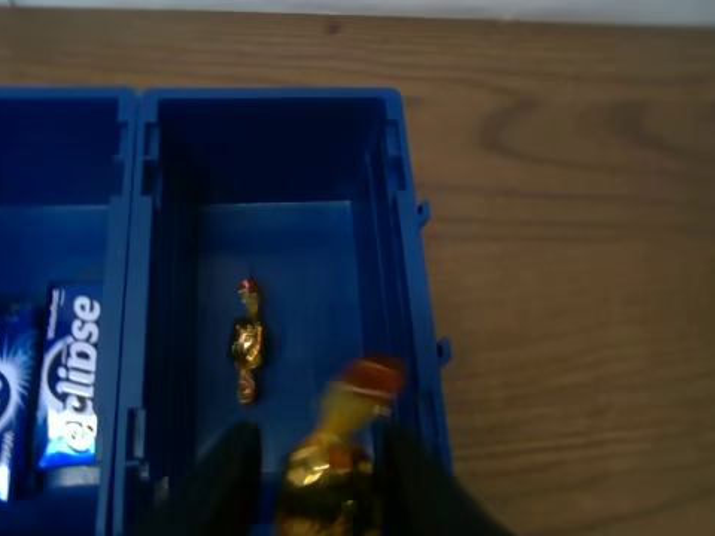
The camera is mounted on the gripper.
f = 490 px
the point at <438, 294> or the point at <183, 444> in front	The point at <183, 444>.
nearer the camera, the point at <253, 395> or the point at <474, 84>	The point at <253, 395>.
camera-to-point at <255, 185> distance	0.237 meters.
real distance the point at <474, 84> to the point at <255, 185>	0.162 meters.
